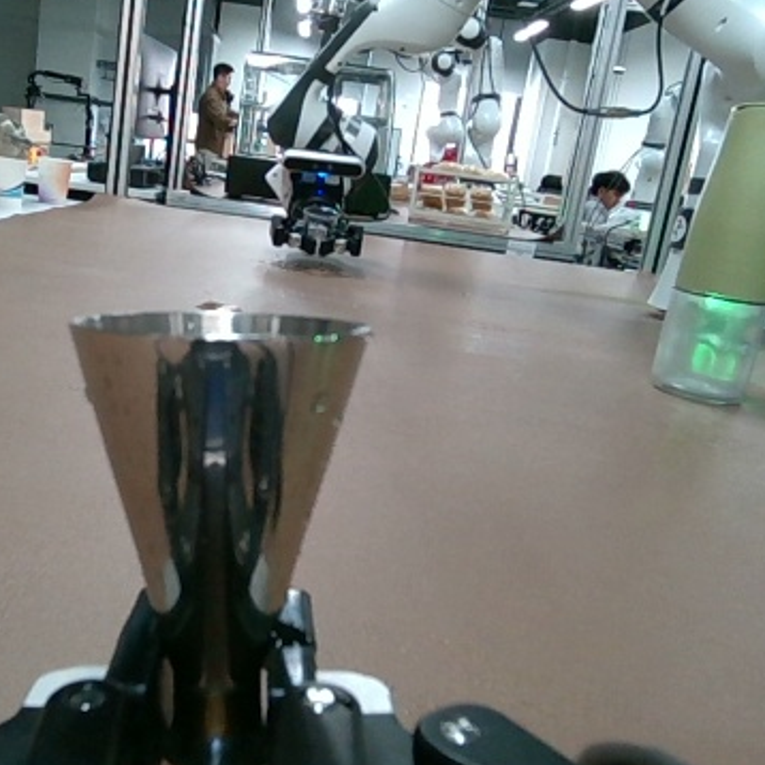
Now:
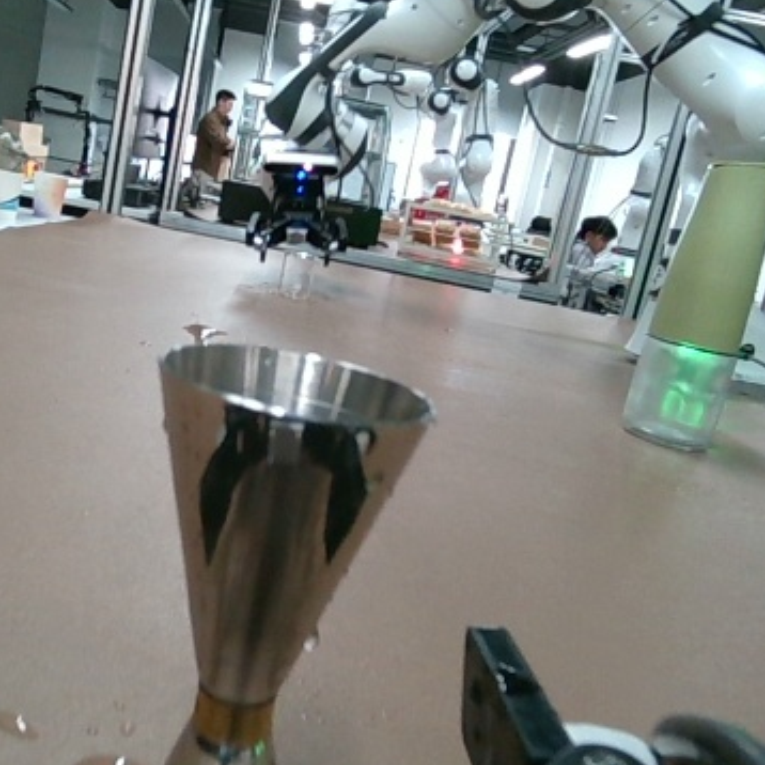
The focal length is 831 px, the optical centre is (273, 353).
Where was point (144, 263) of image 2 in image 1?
[153, 244]
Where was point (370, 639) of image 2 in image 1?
[411, 623]
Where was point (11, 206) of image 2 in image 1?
[16, 193]
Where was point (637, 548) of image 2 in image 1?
[680, 509]
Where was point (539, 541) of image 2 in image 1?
[578, 508]
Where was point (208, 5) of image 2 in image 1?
out of view
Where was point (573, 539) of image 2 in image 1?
[613, 504]
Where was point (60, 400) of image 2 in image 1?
[75, 388]
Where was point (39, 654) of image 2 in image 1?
[65, 658]
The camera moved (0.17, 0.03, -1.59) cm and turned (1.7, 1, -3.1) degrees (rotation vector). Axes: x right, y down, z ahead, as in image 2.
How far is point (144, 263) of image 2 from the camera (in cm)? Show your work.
Same point in image 1: (153, 244)
Lens distortion: small
Without the rotation = (153, 244) rotated by (-1.7, -1, 3.1) degrees = (144, 262)
Disparity in y = 262 − 263 = -1 px, too small to triangulate
Depth ≈ 117.0 cm
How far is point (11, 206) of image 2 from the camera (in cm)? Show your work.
Same point in image 1: (16, 193)
Lens distortion: small
Without the rotation = (16, 193) rotated by (-1.7, -1, 3.1) degrees = (10, 204)
Disparity in y = 204 − 206 = -2 px, too small to triangulate
Depth ≈ 154.3 cm
